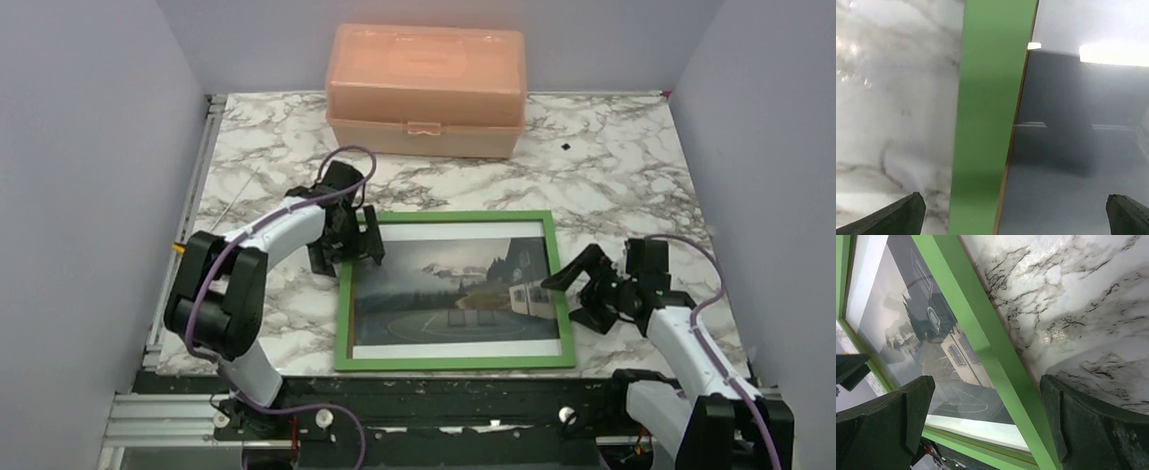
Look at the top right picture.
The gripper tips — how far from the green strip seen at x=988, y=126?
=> ~4.2 centimetres
